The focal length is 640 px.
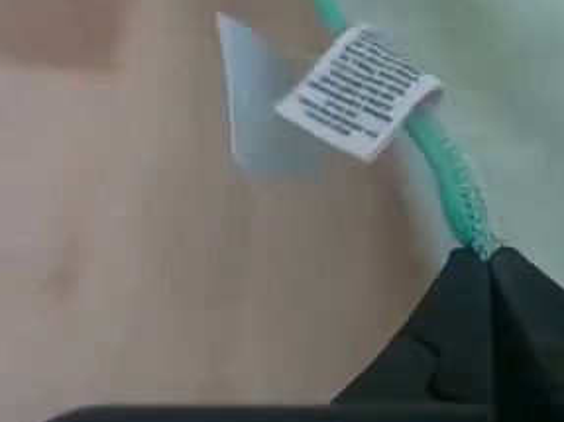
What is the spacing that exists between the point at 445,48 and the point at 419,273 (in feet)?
0.287

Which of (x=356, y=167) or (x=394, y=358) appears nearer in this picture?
(x=394, y=358)

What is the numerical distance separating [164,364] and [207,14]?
117 millimetres

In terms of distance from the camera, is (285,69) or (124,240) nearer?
(124,240)

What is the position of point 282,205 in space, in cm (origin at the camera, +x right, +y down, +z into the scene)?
(0.1, -0.2, 20.6)

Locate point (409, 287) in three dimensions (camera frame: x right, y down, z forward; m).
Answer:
(0.041, 0.024, 0.199)

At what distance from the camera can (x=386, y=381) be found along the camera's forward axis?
0.207 feet

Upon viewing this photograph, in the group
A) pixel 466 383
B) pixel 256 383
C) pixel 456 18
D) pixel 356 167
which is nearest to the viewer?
pixel 466 383

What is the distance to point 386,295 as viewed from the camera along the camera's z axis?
0.198 metres

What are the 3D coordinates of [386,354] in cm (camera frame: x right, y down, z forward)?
(1.1, 1.5, 6.9)

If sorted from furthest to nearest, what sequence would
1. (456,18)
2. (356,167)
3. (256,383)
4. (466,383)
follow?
(456,18) > (356,167) > (256,383) > (466,383)

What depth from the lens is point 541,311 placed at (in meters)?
0.076

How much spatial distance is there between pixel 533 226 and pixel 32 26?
17.8cm

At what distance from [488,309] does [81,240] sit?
0.144 m

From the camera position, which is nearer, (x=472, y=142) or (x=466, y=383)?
(x=466, y=383)

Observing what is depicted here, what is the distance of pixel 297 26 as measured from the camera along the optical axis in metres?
0.229

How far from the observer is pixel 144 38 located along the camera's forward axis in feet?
0.731

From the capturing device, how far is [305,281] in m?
0.198

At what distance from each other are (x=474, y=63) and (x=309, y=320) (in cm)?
11.3

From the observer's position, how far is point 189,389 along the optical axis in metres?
0.187

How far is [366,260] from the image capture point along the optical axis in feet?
0.661

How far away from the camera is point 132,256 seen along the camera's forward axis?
198 millimetres

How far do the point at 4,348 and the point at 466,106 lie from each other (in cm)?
16.0
